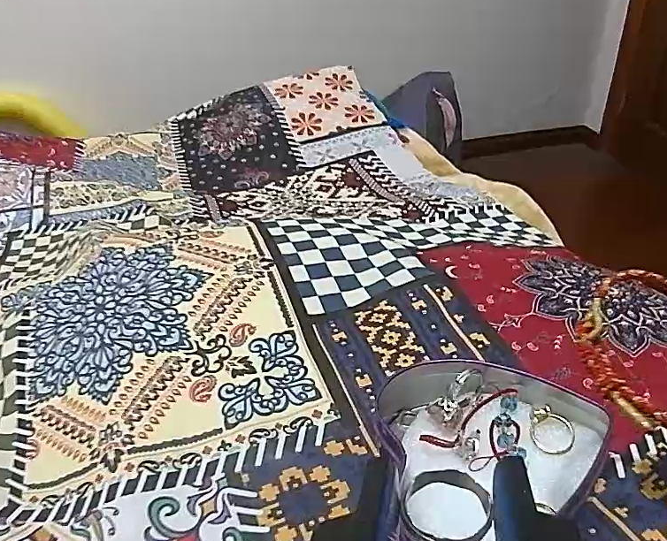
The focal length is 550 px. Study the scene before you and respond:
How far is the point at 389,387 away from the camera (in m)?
0.230

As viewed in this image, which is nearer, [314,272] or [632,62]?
[314,272]

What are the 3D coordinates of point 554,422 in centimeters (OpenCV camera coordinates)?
(9.3, 6.4, 21.2)

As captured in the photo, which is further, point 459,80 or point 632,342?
point 459,80

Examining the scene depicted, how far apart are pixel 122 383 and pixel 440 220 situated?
31.8cm

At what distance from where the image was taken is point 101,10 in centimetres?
112.3

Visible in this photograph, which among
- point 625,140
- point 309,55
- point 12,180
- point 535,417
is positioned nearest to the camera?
point 535,417

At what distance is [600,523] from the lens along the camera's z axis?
185 millimetres

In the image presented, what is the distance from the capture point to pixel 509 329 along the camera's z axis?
28.8cm

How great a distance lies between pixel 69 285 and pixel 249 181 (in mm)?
337

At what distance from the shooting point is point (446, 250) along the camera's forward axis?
376 mm

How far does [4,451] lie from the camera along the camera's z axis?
0.246 metres

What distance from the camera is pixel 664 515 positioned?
0.577 feet

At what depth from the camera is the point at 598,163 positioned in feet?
6.296

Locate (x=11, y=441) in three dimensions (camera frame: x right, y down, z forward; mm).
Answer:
(-185, 85, 254)

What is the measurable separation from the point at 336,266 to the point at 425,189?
27.7 cm

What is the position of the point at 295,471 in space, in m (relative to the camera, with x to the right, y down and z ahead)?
(-0.020, 0.090, 0.235)

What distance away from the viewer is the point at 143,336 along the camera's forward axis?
0.298 m

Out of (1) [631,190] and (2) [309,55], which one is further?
(1) [631,190]

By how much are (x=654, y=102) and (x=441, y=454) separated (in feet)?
6.498

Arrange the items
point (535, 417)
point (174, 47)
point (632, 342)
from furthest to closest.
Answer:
point (174, 47) > point (632, 342) > point (535, 417)

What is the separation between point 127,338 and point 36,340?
0.231 feet

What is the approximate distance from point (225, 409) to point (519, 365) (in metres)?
0.153
